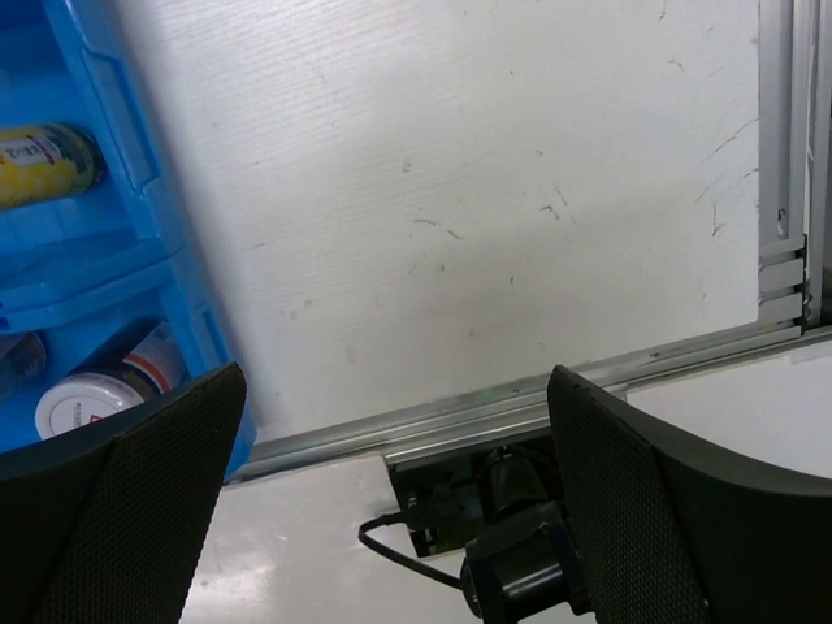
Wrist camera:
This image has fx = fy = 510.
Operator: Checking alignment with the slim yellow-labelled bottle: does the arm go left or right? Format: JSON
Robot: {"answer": "left"}
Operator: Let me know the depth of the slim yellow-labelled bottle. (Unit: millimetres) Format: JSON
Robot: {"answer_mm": 272}
